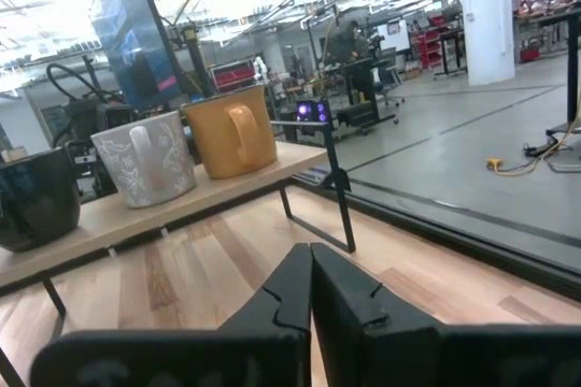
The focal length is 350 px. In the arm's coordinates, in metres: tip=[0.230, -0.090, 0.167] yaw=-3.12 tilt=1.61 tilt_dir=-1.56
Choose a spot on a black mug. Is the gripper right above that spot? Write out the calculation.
Black mug: pixel (16, 198)
Spot straight below the gripper: below the picture
Offset right in the picture: about -0.254 m
Offset up in the picture: about 0.206 m
Picture right, in the arm's axes = (cos(yaw), sin(yaw)) = (cos(-3.12), sin(-3.12)) = (-1.000, -0.022)
Picture up, in the arm's axes = (-sin(yaw), cos(yaw)) = (0.022, -1.000)
Move = offset right * picture right + offset up * picture up = -0.254 * (-1.000, -0.022) + 0.206 * (0.022, -1.000) = (0.259, -0.200) m
New position = tip + move = (0.230, -0.090) + (0.259, -0.200) = (0.489, -0.290) m
Length of the move = sqrt(0.259^2 + (-0.200)^2) = 0.327 m
Lined up (within 0.02 m)? 0.327 >= 0.02, so no
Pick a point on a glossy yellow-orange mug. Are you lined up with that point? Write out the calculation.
Glossy yellow-orange mug: pixel (228, 119)
Spot straight below the gripper: below the picture
Offset right in the picture: about -0.057 m
Offset up in the picture: about 0.301 m
Picture right, in the arm's axes = (cos(yaw), sin(yaw)) = (cos(-3.12), sin(-3.12)) = (-1.000, -0.022)
Picture up, in the arm's axes = (-sin(yaw), cos(yaw)) = (0.022, -1.000)
Move = offset right * picture right + offset up * picture up = -0.057 * (-1.000, -0.022) + 0.301 * (0.022, -1.000) = (0.064, -0.300) m
New position = tip + move = (0.230, -0.090) + (0.064, -0.300) = (0.294, -0.390) m
Length of the move = sqrt(0.064^2 + (-0.300)^2) = 0.307 m
Lined up (within 0.02 m)? 0.307 >= 0.02, so no
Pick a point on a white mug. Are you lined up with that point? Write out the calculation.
White mug: pixel (140, 146)
Spot straight below the gripper: below the picture
Offset right in the picture: about -0.137 m
Offset up in the picture: about 0.235 m
Picture right, in the arm's axes = (cos(yaw), sin(yaw)) = (cos(-3.12), sin(-3.12)) = (-1.000, -0.022)
Picture up, in the arm's axes = (-sin(yaw), cos(yaw)) = (0.022, -1.000)
Move = offset right * picture right + offset up * picture up = -0.137 * (-1.000, -0.022) + 0.235 * (0.022, -1.000) = (0.142, -0.232) m
New position = tip + move = (0.230, -0.090) + (0.142, -0.232) = (0.372, -0.322) m
Length of the move = sqrt(0.142^2 + (-0.232)^2) = 0.272 m
Lined up (within 0.02 m)? 0.272 >= 0.02, so no
